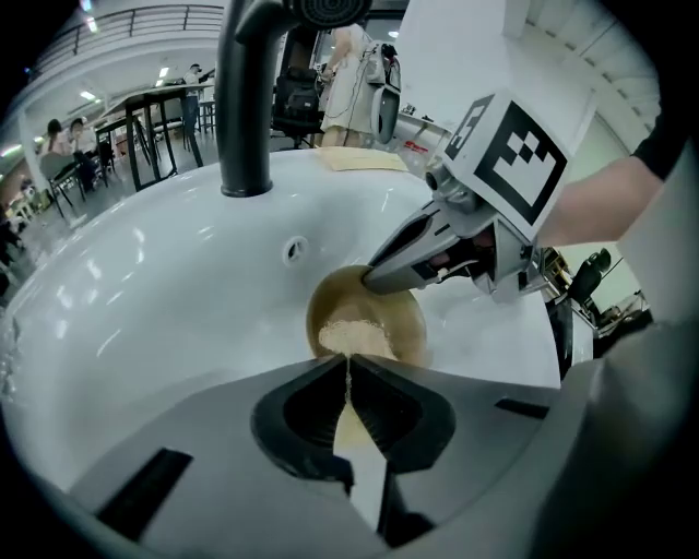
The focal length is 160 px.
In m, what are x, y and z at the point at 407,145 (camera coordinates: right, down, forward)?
(0.554, -1.208, 1.244)

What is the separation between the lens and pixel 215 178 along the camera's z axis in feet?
0.371

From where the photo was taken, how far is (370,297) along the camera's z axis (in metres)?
0.163

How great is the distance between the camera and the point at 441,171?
112 mm

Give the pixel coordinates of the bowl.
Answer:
(402,320)

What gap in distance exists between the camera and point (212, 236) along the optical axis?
0.291 feet

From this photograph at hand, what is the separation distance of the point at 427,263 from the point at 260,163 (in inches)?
6.03

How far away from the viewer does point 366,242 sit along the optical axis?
7.27 inches

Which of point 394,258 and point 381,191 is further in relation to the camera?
point 381,191

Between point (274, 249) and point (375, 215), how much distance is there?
12.8 cm

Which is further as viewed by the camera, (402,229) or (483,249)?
(402,229)

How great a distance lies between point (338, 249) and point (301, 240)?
4.2 cm

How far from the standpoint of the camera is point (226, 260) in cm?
9.2

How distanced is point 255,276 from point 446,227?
0.144 meters

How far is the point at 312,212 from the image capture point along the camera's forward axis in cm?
14.5

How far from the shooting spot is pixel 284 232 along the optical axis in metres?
0.124

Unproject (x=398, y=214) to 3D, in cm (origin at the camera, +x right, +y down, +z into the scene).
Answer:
(6.7, -8.3, 20.9)

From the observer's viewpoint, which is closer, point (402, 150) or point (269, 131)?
point (269, 131)
